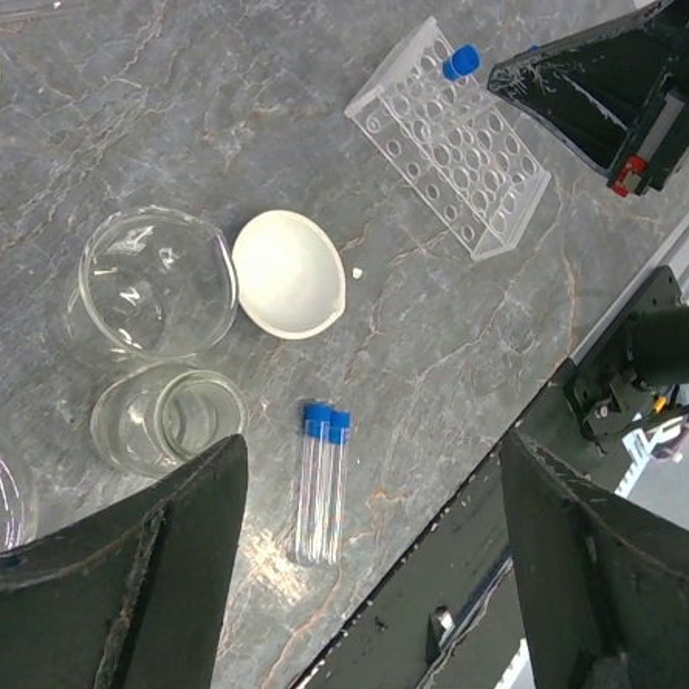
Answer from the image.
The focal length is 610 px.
In a 180-degree rotated copy of this photo, is the gripper to the right of the blue cap at column 466, row 61?
yes
To reach the blue cap at column 466, row 61 from the image centre, should the gripper move towards or away from the image's left edge?
away from
